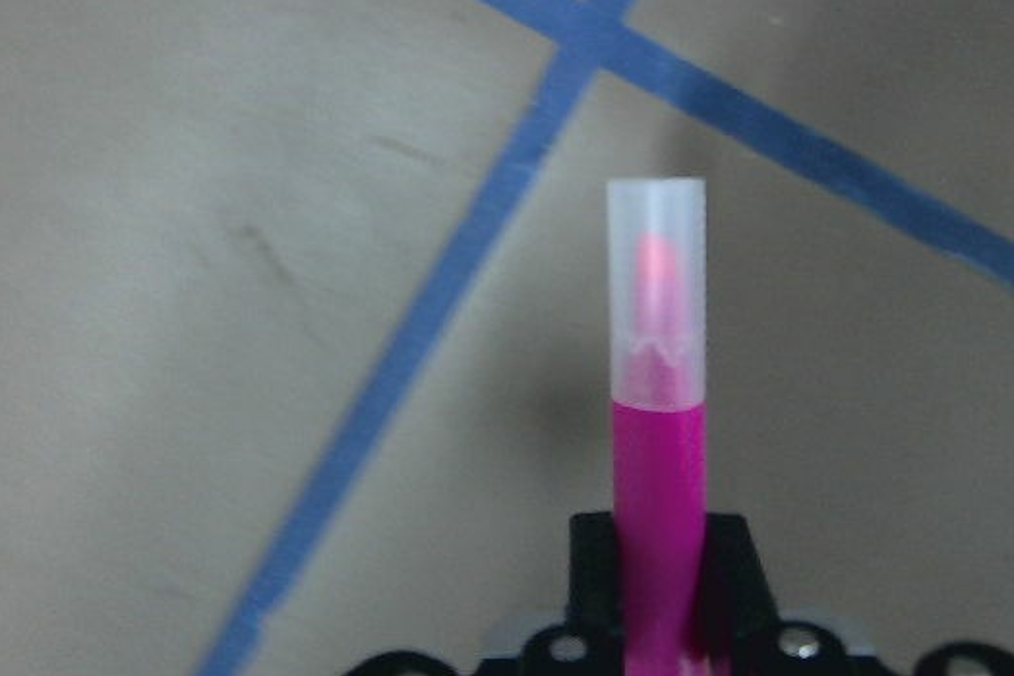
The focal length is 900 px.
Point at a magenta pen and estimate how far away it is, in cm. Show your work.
Position in the image: (653, 214)
Edges: (614, 444), (703, 443)
Apparent size = sqrt((703 - 614)**2 + (444 - 443)**2) = 89 px
Real size ~ 1.4 cm
Depth = focal length * real size / apparent size = 900 * 1.4 / 89 = 14.2 cm
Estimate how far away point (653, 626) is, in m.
0.139
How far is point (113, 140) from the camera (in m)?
0.192
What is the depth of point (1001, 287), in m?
0.207
